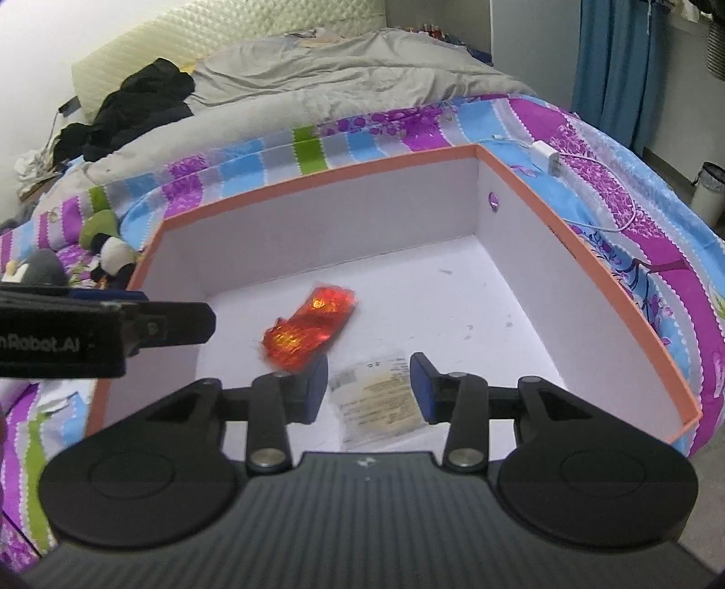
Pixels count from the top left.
Looking at this photo, what's the depth of the surface at (281, 21), in cm? Just the number.
130.1
How far is the surface at (472, 62) from where the picture was taken, in cm? Just the number.
80.1
Which one's further back, the surface at (362, 411) or the surface at (277, 256)?
surface at (277, 256)
Not the pixel distance, the real one: how far is the surface at (507, 346) from the surface at (472, 62), in cm? Just the number.
93.1
The surface at (339, 413) is how far from the camera, in cm? Just the number.
25.8
